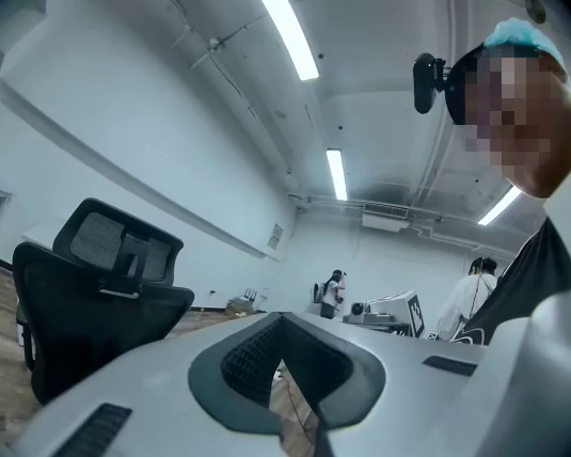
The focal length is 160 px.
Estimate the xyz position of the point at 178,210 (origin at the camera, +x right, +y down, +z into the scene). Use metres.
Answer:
(-1.365, -0.236, 1.821)

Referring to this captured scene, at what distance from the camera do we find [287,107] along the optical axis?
2.05 m

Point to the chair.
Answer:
(94, 304)

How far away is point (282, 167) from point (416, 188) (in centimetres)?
264.1

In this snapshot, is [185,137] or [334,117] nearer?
[185,137]

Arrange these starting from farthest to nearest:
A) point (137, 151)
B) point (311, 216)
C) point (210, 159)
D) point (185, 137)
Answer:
1. point (311, 216)
2. point (210, 159)
3. point (185, 137)
4. point (137, 151)

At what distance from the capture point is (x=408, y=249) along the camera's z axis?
3.11 metres

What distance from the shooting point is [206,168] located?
1979mm

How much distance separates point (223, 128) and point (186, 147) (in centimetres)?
69.1

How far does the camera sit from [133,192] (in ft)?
4.30

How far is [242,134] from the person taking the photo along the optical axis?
2.40m

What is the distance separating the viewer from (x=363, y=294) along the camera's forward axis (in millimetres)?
3151

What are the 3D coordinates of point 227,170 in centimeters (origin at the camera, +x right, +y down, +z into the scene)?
(-87.0, -89.6, 229.6)

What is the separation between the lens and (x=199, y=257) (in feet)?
7.20

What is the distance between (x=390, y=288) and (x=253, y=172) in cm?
360.2

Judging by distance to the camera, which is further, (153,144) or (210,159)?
(210,159)

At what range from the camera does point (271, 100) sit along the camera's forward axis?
2007 mm

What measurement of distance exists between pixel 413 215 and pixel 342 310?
2.52 meters
